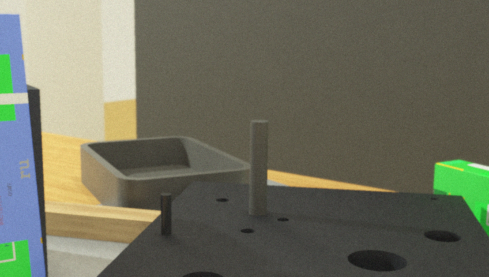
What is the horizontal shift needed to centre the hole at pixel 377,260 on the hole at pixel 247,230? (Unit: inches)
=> 3.4
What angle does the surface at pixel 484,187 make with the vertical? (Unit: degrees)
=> 0
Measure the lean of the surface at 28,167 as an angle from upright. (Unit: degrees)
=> 14
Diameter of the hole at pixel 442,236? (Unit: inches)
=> 0.9
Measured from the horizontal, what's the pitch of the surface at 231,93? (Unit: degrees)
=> 90
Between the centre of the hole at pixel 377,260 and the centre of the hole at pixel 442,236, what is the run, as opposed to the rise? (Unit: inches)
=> 2.6
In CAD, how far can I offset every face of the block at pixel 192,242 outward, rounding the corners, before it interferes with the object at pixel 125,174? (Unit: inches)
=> 0.3
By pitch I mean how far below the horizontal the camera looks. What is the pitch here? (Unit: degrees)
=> 10
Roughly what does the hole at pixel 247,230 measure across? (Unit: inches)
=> 0.4
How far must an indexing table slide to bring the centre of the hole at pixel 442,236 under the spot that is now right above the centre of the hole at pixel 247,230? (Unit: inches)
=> 4.8
